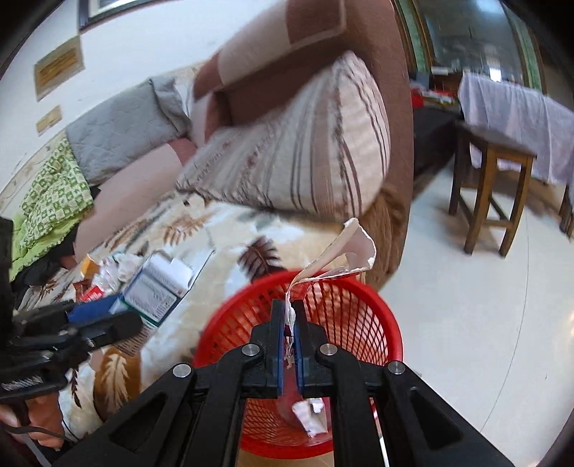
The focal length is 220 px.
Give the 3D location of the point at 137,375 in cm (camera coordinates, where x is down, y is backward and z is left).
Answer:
(17.7, -21.9, 20.3)

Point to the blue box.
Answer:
[158,287]

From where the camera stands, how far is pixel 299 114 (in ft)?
1.197

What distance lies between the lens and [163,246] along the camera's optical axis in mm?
453

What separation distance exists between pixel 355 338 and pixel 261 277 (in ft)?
0.493

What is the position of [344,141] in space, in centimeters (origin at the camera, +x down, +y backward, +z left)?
(-15.5, -28.4, -8.8)

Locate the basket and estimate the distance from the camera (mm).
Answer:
(359,316), 230 mm

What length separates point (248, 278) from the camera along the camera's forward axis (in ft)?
1.007

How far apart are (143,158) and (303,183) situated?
2.732 feet

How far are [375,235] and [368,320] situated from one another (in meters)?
0.205

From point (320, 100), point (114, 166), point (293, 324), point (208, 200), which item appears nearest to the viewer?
point (293, 324)

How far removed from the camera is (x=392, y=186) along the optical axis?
1.253ft

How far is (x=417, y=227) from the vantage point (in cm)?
89.0

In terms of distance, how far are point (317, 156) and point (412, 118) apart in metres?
0.337

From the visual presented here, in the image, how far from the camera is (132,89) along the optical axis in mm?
640

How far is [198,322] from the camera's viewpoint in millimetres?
271

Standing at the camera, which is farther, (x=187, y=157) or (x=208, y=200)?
(x=187, y=157)

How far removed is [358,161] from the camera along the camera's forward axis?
29.2cm

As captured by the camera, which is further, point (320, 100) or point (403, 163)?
point (403, 163)
